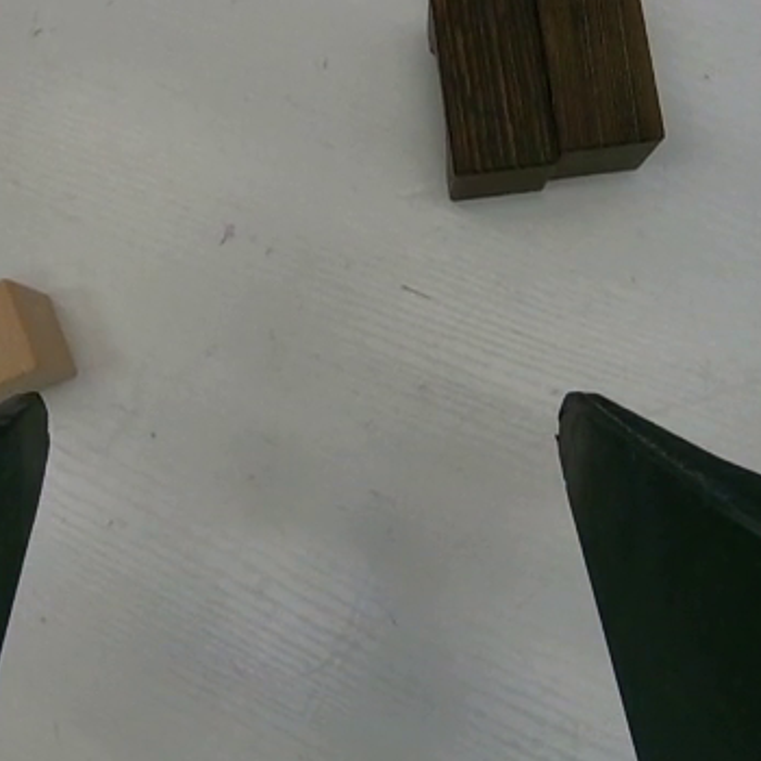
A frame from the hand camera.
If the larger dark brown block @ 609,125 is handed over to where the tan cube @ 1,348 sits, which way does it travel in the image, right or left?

left

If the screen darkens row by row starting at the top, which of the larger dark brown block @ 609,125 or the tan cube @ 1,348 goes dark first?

the larger dark brown block

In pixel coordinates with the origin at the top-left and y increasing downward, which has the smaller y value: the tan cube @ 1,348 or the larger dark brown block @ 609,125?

the larger dark brown block

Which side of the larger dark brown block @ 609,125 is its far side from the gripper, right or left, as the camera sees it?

right

